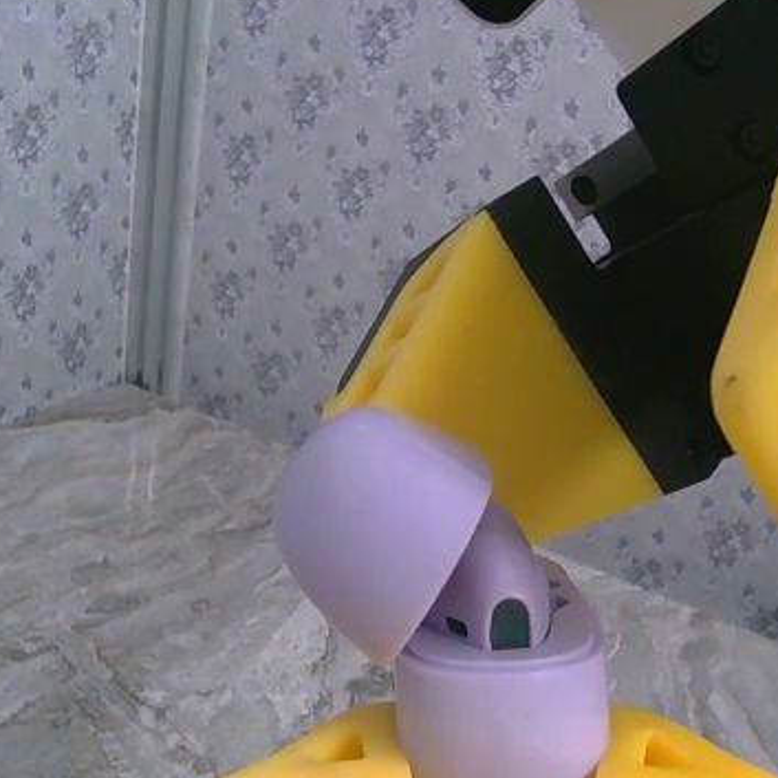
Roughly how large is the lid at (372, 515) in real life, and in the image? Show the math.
Real span ≈ 1.9 cm
Edge pixels: (317, 604), (427, 429)
Span in the image = √((427 - 317)² + (604 - 429)²) = 207 px
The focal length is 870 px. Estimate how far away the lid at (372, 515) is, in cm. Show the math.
Depth = focal length × real span / span in the image = 870 × 1.9 / 207 = 8.0 cm
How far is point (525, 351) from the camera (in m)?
0.139
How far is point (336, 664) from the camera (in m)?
0.547
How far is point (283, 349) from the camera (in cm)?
84.4
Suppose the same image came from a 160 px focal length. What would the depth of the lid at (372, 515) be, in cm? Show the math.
Depth = focal length × real span / span in the image = 160 × 1.9 / 207 = 1.5 cm
